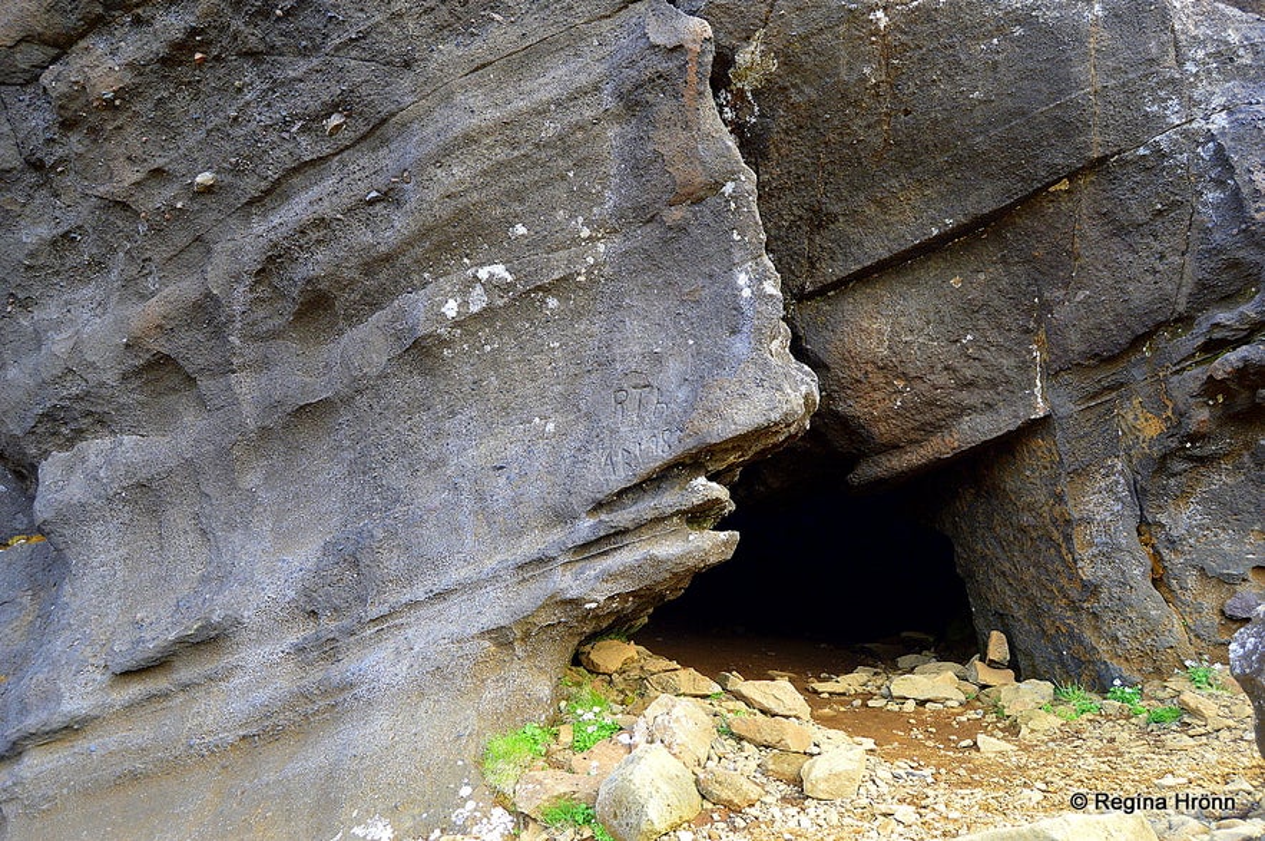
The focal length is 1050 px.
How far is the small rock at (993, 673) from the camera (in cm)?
512.1
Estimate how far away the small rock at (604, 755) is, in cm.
367.6
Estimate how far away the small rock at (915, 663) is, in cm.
587.5
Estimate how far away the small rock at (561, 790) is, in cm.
352.9
